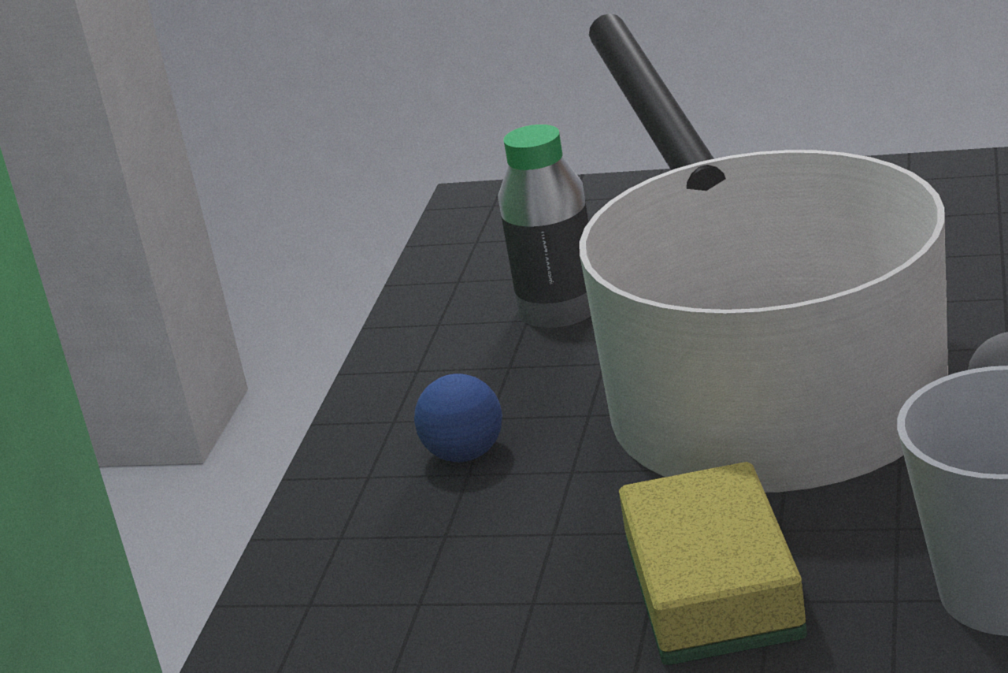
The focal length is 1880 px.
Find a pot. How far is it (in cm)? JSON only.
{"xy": [753, 251], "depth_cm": 97.9}
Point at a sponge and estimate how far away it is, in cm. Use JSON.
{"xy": [712, 563], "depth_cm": 76.5}
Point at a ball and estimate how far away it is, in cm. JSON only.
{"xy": [457, 418], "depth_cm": 89.6}
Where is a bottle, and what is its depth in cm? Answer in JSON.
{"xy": [543, 228], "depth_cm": 100.0}
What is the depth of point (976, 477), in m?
0.698
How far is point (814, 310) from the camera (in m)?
0.810
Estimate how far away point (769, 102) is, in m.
3.260
